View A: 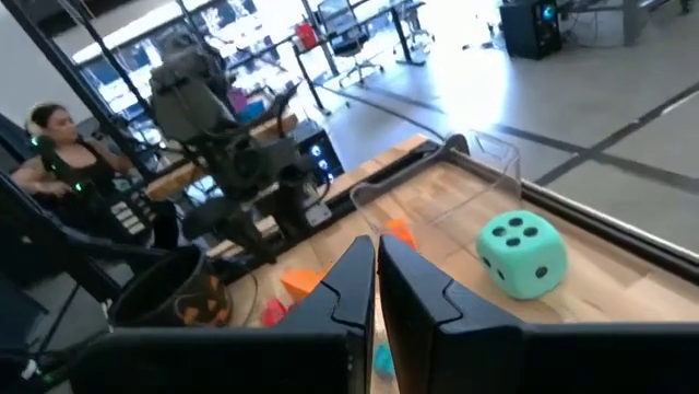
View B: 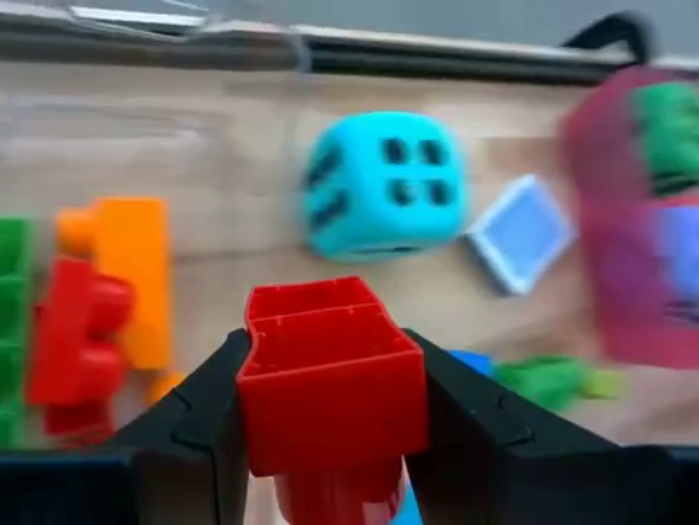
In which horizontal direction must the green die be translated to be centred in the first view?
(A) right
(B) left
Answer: (B)
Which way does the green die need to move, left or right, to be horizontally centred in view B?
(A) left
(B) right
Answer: (A)
